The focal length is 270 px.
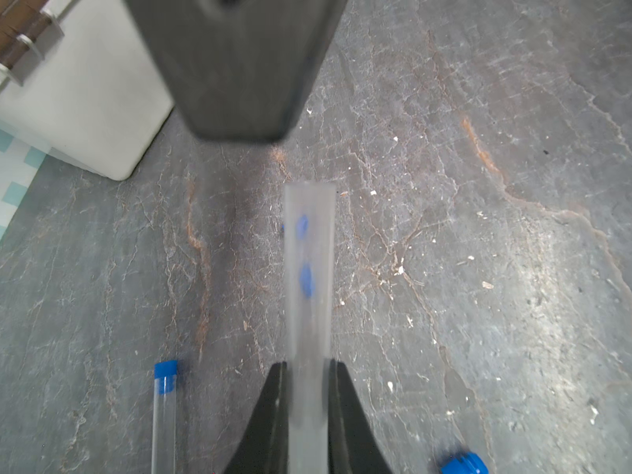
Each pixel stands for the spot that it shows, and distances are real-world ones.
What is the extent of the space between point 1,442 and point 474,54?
1.763 ft

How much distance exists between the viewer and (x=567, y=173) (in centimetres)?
19.1

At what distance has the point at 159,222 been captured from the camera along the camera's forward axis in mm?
271

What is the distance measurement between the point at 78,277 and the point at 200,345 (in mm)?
175

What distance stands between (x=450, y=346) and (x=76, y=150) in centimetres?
36.0

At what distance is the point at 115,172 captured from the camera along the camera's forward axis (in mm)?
287

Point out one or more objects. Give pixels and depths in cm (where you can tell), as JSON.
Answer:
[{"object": "dark grey marbled table", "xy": [499, 287], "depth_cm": 17.8}, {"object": "slim clear plastic test tube", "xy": [309, 328]}]

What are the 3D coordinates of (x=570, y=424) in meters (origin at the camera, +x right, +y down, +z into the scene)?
(0.136, 0.094, 0.149)

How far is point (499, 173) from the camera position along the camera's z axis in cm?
20.3

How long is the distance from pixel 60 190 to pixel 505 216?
493 mm

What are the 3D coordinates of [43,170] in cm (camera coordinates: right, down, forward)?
(-38.8, -8.8, 36.2)

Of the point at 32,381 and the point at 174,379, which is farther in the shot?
the point at 32,381

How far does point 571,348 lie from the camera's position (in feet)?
0.521

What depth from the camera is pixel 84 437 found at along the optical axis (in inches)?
8.37

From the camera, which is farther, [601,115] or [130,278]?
[130,278]

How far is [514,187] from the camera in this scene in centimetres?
19.7

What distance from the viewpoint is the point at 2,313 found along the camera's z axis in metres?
0.284

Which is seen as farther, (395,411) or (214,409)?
(214,409)
